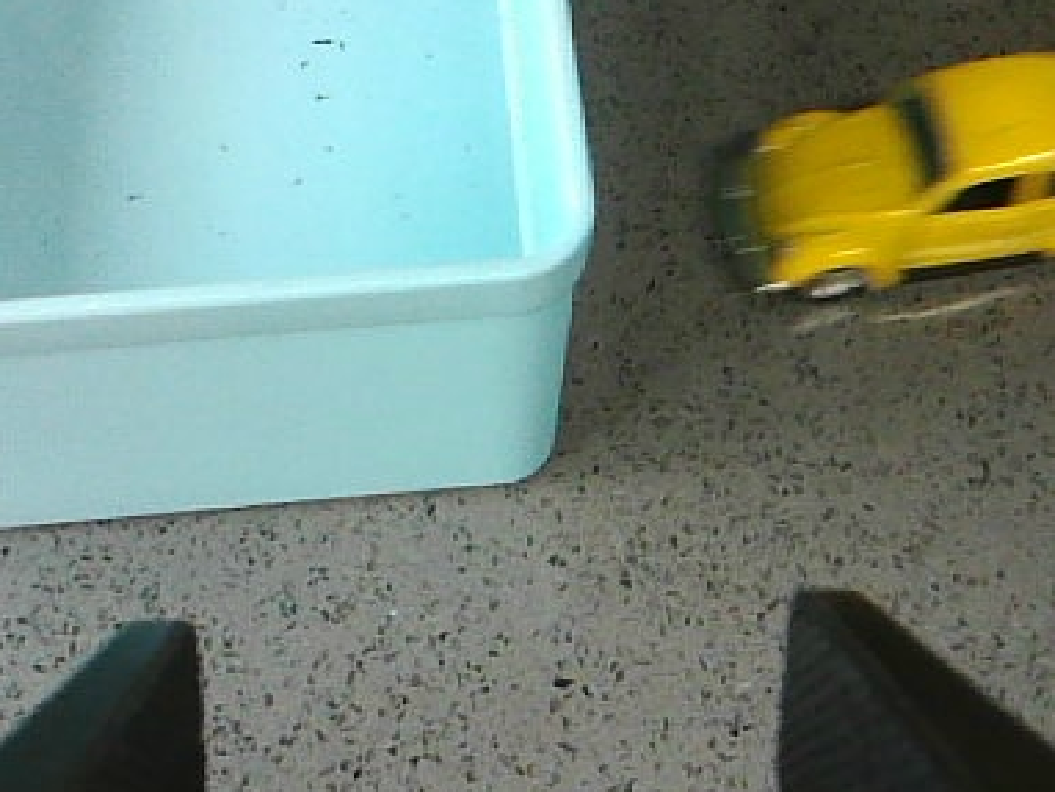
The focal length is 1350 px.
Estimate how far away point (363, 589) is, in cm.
30.5
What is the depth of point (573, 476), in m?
0.317
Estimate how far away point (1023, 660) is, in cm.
29.1
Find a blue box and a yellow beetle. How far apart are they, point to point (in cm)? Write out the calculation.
Blue box: at (114, 117), depth ≈ 37.6 cm
Yellow beetle: at (1020, 153), depth ≈ 30.1 cm
Difference in the image plane ≈ 22.4 cm
Depth difference = 37.6 - 30.1 = 7.5 cm
Distance = √(difference in the image plane² + depth difference²) = √(22.4² + 7.5²) = 23.6 cm
